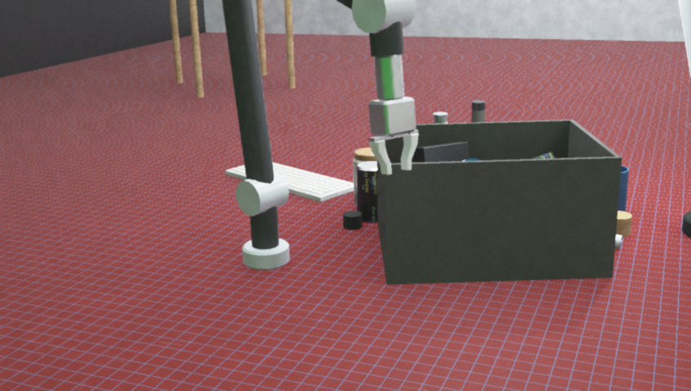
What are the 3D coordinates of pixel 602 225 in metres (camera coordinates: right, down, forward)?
(0.445, 0.052, 1.424)

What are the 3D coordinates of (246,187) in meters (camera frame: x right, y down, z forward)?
(-0.180, -0.014, 1.498)

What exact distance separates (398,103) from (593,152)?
0.462 meters

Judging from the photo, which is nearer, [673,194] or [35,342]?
[35,342]

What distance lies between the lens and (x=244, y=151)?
4.901 ft

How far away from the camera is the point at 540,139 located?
167.7 cm

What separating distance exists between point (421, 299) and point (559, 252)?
0.857ft

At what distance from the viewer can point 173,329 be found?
1.309m

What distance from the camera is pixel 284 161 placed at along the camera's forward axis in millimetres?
2264

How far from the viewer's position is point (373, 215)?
1754 mm

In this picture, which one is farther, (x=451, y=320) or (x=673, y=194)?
(x=673, y=194)

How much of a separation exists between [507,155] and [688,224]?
14.91 inches

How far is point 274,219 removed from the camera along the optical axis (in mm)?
1529

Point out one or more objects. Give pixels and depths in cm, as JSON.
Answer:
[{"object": "keyboard", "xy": [304, 182], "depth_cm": 200.7}]

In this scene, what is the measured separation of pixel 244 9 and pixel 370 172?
46.3 cm

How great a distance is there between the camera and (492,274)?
1.450 meters

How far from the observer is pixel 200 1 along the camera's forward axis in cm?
532.8

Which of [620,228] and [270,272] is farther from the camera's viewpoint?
[620,228]
